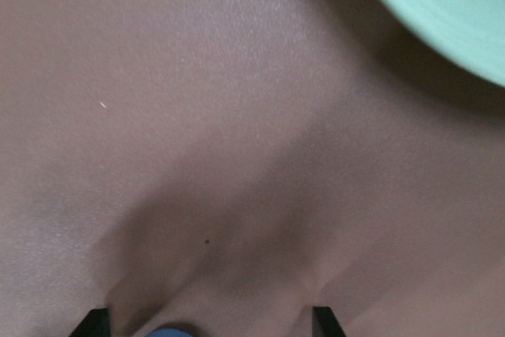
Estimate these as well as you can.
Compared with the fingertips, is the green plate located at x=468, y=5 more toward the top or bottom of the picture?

top

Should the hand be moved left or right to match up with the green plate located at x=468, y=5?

right

